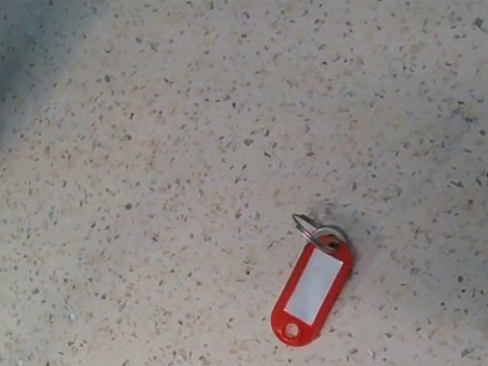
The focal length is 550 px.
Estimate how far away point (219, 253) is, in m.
0.25
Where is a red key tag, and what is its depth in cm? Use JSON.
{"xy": [325, 267], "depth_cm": 23.1}
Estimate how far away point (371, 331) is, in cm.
22.3
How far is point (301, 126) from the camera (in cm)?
24.8
